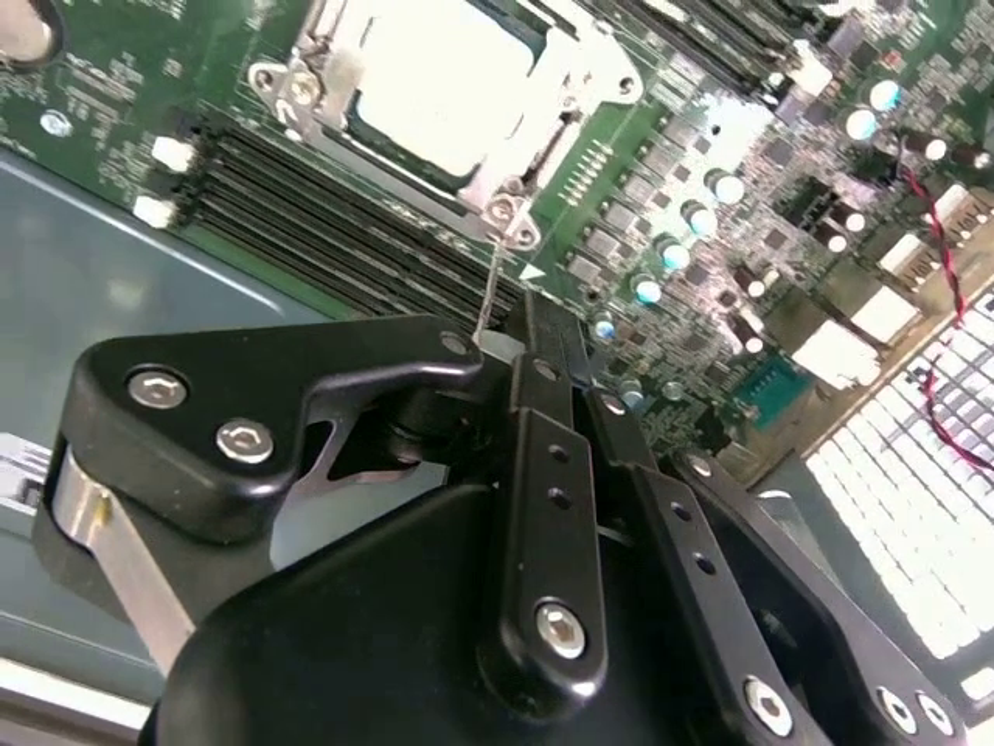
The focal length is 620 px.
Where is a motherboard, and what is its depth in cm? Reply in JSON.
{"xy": [677, 167], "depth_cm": 19.3}
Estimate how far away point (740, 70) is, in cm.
17.8
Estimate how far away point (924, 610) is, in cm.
15.2
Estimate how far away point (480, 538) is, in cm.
7.9
